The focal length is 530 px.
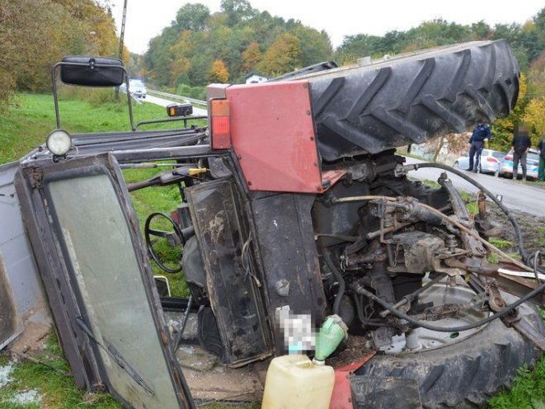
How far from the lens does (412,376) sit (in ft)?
8.91

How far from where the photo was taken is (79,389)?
3.18 metres

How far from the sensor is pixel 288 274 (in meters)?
2.81

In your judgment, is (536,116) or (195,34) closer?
(536,116)

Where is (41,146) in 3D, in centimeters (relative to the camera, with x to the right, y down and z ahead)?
(-180, -45, 404)

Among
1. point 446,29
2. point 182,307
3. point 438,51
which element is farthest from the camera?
point 446,29

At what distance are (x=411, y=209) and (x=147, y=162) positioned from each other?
4.57 feet

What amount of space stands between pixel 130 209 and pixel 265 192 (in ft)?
2.51

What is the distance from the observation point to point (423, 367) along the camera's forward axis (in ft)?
9.01

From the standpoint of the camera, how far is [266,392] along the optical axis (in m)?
2.60

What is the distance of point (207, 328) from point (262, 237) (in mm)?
1003

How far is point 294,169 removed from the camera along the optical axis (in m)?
2.55

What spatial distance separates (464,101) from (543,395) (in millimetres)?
1706

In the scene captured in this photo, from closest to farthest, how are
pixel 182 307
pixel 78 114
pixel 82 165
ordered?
1. pixel 82 165
2. pixel 182 307
3. pixel 78 114

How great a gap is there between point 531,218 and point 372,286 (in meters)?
5.44

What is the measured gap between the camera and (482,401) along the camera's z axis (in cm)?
285

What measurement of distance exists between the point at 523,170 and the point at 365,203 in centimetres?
1191

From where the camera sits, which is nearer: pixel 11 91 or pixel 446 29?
pixel 11 91

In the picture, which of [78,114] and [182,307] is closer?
[182,307]

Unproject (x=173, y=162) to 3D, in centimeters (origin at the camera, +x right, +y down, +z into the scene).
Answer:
(-70, -29, 370)

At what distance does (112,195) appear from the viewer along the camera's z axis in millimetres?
2332

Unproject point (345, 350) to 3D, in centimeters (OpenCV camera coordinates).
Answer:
(41, 82, 301)

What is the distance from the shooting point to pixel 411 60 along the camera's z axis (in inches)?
109
